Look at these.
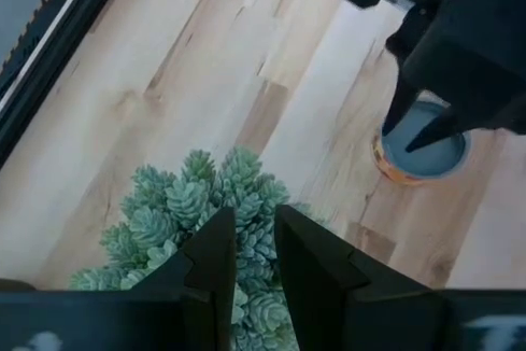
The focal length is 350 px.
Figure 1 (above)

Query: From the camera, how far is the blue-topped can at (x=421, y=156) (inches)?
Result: 10.4 inches.
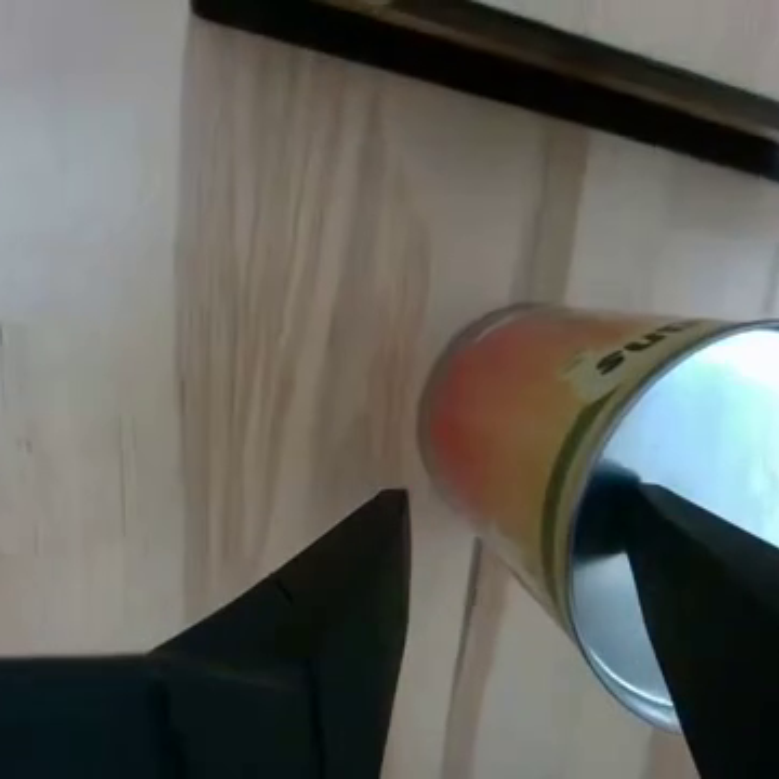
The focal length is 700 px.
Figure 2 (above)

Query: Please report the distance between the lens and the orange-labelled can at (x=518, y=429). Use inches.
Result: 4.9 inches.
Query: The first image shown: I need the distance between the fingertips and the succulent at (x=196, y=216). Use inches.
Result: 2.9 inches.
